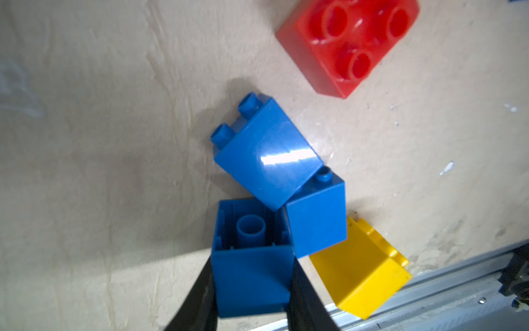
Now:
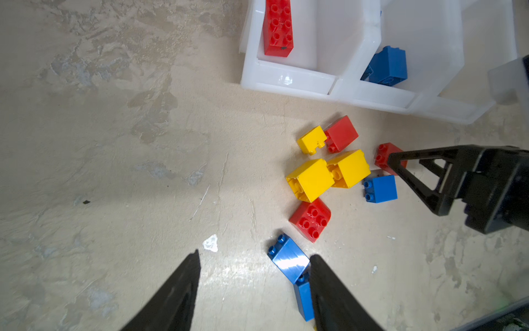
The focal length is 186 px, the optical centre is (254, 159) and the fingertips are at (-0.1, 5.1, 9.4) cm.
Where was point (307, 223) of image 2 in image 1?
[342, 18]
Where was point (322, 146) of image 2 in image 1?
out of view
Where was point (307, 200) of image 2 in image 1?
out of view
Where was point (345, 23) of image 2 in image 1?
out of view
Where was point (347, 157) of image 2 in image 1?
out of view
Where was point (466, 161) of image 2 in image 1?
out of view
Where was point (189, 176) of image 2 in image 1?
out of view
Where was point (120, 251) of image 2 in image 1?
out of view
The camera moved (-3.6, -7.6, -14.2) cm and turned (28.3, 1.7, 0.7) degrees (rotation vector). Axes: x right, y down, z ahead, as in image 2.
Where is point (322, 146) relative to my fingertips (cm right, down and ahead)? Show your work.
Same point in image 1: out of view, so can't triangulate
Estimated depth ~ 23.9 cm
Right of the camera = (x - centre x) * depth / focal length = (322 - 254) * 23.9 / 186 = 8.7 cm
Down from the camera = (y - centre y) * depth / focal length = (146 - 159) * 23.9 / 186 = -1.7 cm
Offset = (right, down, depth) - fingertips = (8.7, -1.7, 23.9) - (-0.1, 5.1, 9.4) = (8.8, -6.8, 14.5) cm
Between the fingers? no
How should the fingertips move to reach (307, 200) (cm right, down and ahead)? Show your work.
Same point in image 1: out of view, so can't triangulate
Estimated depth ~ 21.2 cm
Right of the camera ~ 6.1 cm
Down from the camera ~ 4.3 cm
Offset = (right, down, depth) - fingertips = (6.1, 4.3, 21.2) - (-0.1, 5.1, 9.4) = (6.2, -0.8, 11.8) cm
Between the fingers? no
